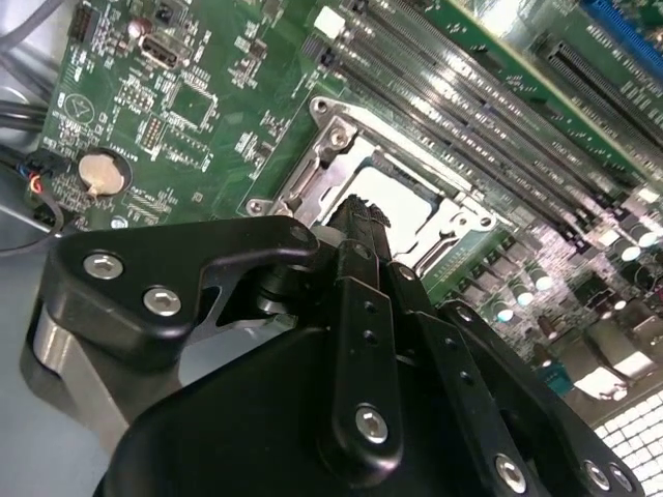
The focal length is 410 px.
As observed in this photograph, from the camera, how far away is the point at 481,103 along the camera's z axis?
16.5cm

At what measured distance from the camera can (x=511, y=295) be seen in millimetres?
218

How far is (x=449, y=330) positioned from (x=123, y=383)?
70 millimetres

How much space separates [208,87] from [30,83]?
0.085 meters

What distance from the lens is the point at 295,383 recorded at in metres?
0.072

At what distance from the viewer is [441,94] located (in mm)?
164

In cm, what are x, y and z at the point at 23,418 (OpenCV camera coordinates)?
(-15.7, 8.8, 20.8)

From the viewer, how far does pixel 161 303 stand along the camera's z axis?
6.9cm

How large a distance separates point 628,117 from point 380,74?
3.92 inches

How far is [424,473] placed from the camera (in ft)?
0.215

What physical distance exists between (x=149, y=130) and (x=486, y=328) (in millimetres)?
155

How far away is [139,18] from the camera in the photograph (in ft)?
0.483

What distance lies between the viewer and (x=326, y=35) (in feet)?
0.463

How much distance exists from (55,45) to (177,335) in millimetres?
172

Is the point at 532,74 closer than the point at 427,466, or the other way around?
the point at 427,466

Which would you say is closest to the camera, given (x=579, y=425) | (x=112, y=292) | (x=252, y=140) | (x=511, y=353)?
(x=112, y=292)

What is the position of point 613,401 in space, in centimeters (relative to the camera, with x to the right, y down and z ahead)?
(15.1, 8.2, 21.6)

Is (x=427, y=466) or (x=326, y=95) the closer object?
(x=427, y=466)

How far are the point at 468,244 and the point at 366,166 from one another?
0.224ft

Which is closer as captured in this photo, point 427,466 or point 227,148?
point 427,466

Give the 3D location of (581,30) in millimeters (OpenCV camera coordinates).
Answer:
(95, -81, 152)

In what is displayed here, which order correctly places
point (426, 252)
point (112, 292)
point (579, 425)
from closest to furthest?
point (112, 292), point (579, 425), point (426, 252)

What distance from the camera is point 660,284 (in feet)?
0.676
